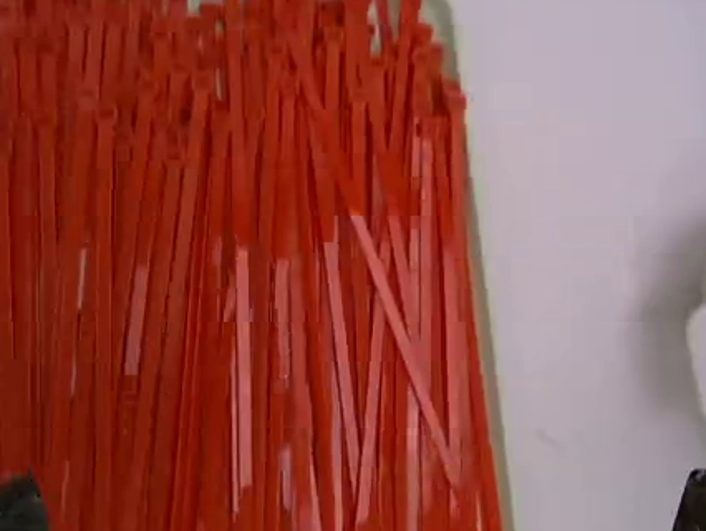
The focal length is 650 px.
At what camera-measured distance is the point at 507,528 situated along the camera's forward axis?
31.6 cm

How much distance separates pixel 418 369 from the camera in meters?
0.307

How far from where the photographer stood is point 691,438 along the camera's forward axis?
0.348 metres

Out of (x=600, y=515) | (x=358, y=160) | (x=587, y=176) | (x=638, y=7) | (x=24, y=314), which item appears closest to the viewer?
(x=24, y=314)

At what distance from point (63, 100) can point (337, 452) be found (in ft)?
0.640

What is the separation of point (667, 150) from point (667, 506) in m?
0.197

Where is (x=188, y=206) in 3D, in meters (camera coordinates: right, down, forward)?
(-0.072, -0.026, 0.283)

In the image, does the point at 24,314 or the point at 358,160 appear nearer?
the point at 24,314

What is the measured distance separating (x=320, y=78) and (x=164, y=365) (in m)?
0.150

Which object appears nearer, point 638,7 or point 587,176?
point 587,176

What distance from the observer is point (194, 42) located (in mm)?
301

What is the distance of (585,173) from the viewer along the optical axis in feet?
1.154

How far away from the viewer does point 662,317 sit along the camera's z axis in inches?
13.87

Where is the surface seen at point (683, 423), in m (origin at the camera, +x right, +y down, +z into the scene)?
(0.180, 0.086, 0.347)

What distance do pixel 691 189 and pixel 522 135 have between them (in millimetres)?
109

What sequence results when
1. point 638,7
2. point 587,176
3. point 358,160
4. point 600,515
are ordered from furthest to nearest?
1. point 638,7
2. point 587,176
3. point 600,515
4. point 358,160

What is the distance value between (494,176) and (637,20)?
137 mm

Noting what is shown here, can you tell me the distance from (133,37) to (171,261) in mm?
102

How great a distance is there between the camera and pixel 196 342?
0.281 metres

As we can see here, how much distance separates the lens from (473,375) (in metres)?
0.314

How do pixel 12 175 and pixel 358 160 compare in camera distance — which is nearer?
pixel 12 175

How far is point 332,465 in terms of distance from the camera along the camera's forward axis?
29.1cm

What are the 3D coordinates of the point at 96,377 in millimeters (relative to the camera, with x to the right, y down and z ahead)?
(-106, 47, 269)
